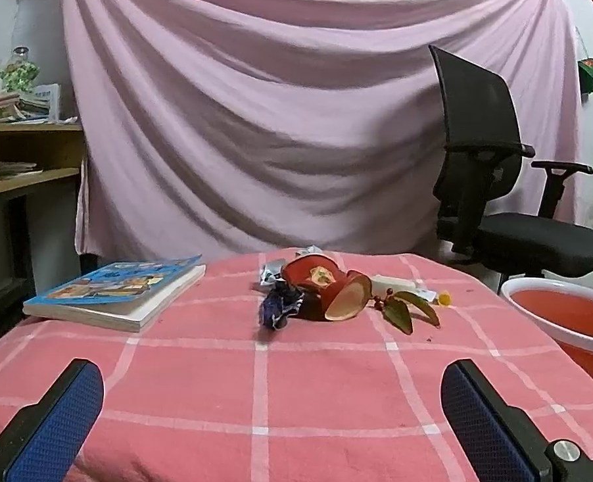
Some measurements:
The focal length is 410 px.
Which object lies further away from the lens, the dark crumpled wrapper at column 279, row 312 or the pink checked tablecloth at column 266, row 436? the dark crumpled wrapper
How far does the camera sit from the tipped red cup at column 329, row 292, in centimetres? 35.1 cm
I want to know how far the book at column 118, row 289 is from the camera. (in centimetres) 37.8 cm
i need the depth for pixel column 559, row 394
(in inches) 10.0 in
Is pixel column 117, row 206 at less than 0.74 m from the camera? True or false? false
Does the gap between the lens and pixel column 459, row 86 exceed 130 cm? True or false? false
